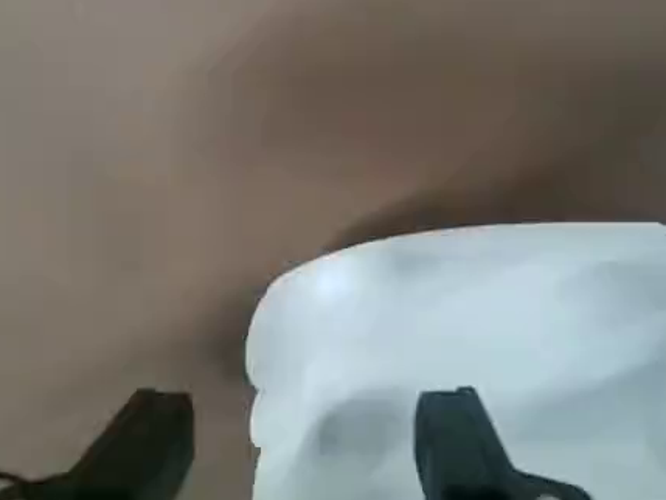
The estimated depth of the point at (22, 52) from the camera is 149 mm.
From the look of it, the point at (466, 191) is 167 mm from the camera.
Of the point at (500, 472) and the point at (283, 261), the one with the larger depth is the point at (283, 261).
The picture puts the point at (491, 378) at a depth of 190 mm.
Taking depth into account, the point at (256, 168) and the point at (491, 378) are 98 mm apart.
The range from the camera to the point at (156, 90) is 153 mm.
